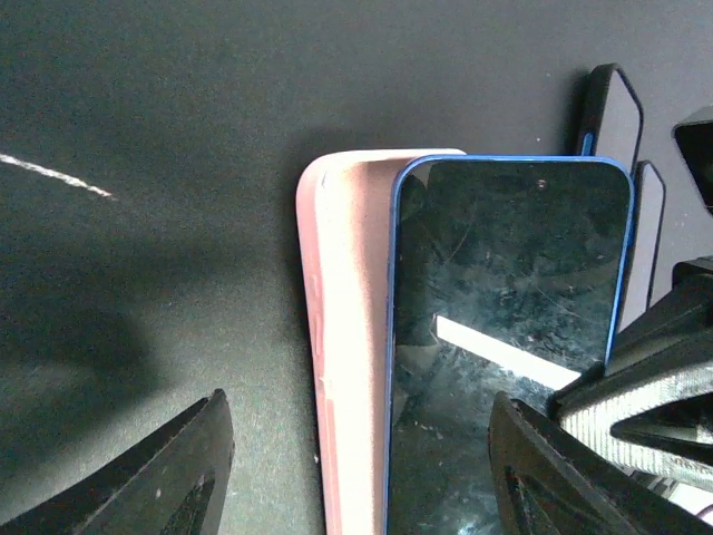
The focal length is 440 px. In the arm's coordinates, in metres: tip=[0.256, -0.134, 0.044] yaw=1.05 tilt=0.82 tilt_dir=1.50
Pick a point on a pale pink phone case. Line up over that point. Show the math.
Pale pink phone case: pixel (345, 186)
Spot straight below the gripper: (266, 376)
Gap right in the image ≈ 0.022 m
Gap up in the image ≈ 0.053 m
Image right, in the arm's axes = (cos(yaw), sin(yaw)) = (cos(1.05), sin(1.05)) = (0.498, 0.867)
Image up, in the arm's axes = (-sin(yaw), cos(yaw)) = (-0.867, 0.498)
Move = gap right · image right + gap up · image up = 0.022 · (0.498, 0.867) + 0.053 · (-0.867, 0.498) = (-0.035, 0.045) m
New position = tip + move = (0.256, -0.134) + (-0.035, 0.045) = (0.221, -0.089) m
Distance to move = √((-0.035)² + 0.045²) = 0.057 m
Lined up already (within 0.02 m)? 0.057 ≥ 0.02, so no
